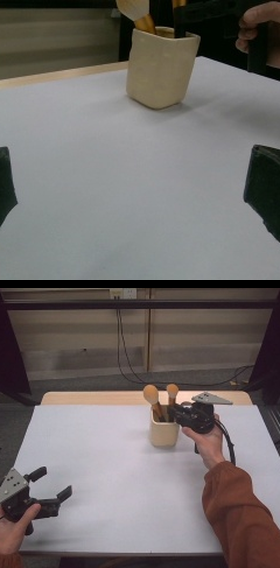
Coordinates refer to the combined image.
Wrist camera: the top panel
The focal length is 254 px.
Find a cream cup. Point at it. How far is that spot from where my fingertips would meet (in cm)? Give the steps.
Where the fingertips would meet: pixel (125, 156), depth ≈ 11.4 cm
Cream cup: pixel (160, 69), depth ≈ 36.0 cm
Forward = object depth - fingertip depth = 36.0 - 11.4 = 24.6 cm
Right of the fingertips ≈ 7.0 cm
Down from the fingertips ≈ -10.8 cm
Distance = sqrt(forward^2 + right^2 + down^2) = sqrt(24.6^2 + 7.0^2 + (-10.8)^2) = 27.8 cm
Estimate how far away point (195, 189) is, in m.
0.26
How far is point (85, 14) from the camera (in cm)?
161.9
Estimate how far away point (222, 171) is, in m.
0.29
